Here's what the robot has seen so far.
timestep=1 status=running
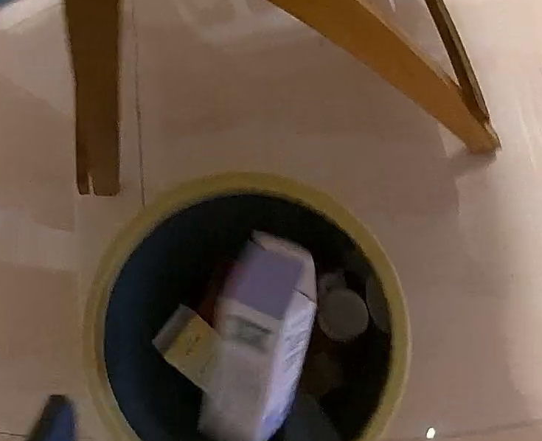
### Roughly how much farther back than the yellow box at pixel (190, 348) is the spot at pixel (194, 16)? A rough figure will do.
Roughly 26 cm.

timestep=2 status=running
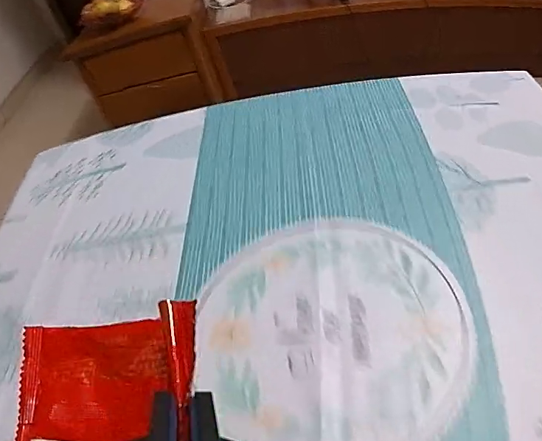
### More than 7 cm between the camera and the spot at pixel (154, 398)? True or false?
True.

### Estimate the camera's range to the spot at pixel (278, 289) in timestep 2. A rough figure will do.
Roughly 33 cm.

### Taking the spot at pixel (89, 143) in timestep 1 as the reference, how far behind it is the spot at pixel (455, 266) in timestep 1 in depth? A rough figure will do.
Roughly 9 cm.

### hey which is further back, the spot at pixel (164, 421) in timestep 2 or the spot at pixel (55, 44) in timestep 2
The spot at pixel (55, 44) in timestep 2.

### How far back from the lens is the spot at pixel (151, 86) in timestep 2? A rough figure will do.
Roughly 158 cm.

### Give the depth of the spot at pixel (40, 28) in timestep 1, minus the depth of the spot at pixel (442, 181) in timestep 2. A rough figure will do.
34 cm.

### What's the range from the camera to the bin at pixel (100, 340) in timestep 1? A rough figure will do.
Roughly 32 cm.

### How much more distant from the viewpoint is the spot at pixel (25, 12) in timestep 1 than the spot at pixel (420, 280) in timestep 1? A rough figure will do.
Roughly 23 cm.

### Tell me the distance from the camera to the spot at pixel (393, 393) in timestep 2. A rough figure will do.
Roughly 26 cm.

